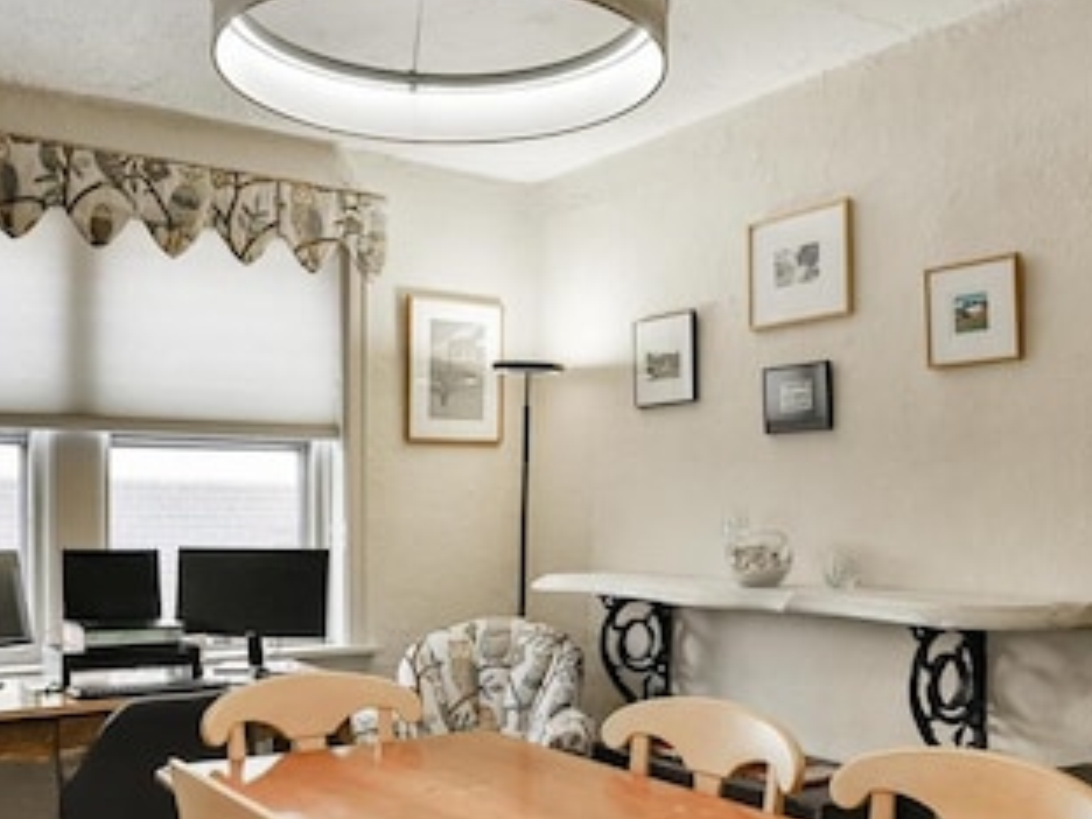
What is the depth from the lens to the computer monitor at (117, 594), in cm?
370.1
